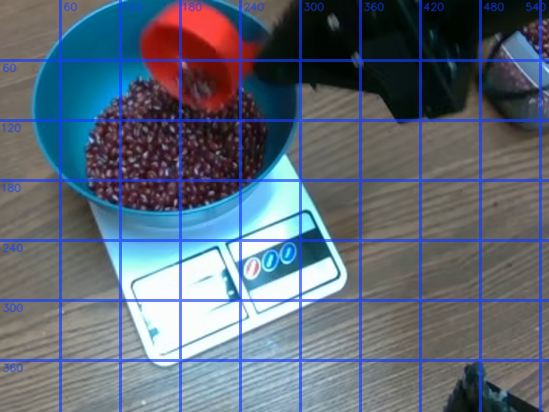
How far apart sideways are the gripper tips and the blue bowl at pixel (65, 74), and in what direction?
0.104 m left
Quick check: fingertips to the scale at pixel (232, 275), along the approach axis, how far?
0.233 m
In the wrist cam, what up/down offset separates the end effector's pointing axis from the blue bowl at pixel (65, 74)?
0.014 m up
